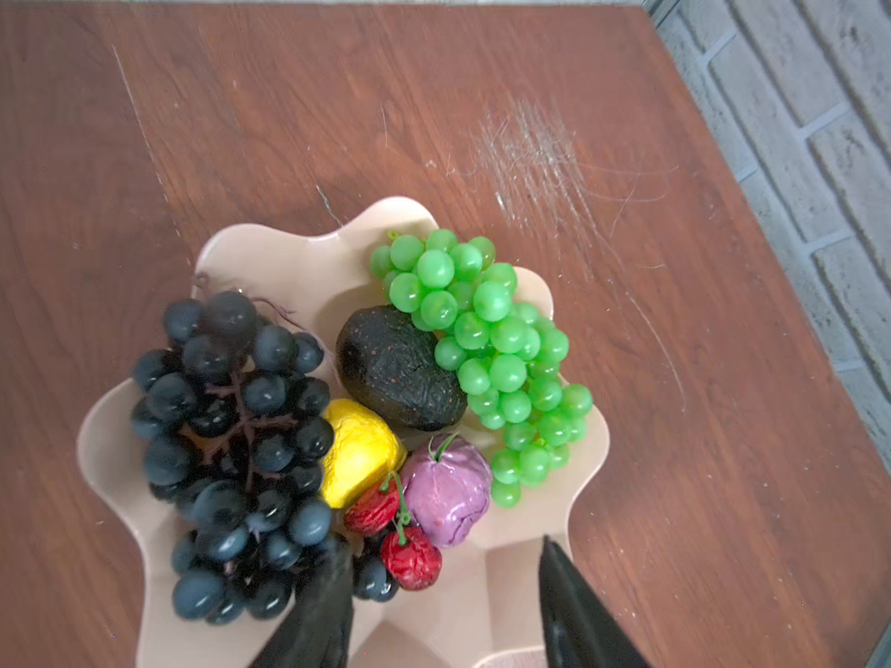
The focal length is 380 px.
Is the fruit bowl at (x=466, y=622) farther right than the robot hand? Reply YES or NO. YES
Suppose the avocado at (x=392, y=377) doesn't move. Would the gripper need to move left to come in line with it? Reply YES or NO. YES
Image-space vertical direction needed to move the avocado at (x=392, y=377) onto the fruit bowl at (x=466, y=622): up or down? down
After a forward step of 3.5 centimeters, would the gripper's fingertips sit short of the fruit bowl at (x=466, y=622)? Reply YES or NO. YES
